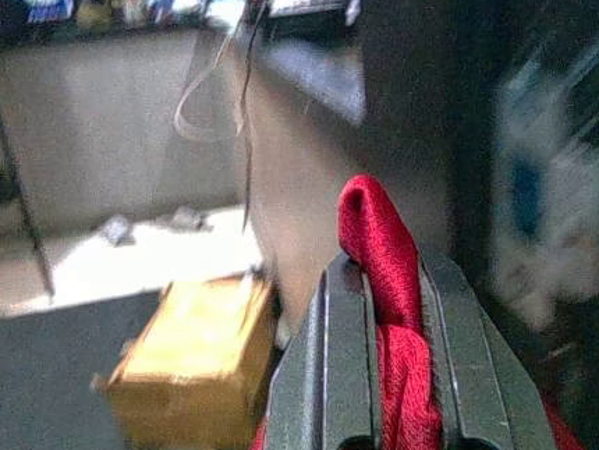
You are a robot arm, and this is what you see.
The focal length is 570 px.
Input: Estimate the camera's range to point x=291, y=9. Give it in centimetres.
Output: Looks like 95.9 centimetres.
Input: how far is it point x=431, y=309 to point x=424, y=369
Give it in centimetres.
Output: Straight line: 1.1 centimetres.
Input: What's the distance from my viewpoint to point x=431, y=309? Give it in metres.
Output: Around 0.084 metres.
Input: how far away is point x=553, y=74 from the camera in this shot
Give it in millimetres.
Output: 145 millimetres from the camera.
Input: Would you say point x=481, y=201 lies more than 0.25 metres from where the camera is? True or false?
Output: False.
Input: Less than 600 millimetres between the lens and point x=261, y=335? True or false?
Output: False.
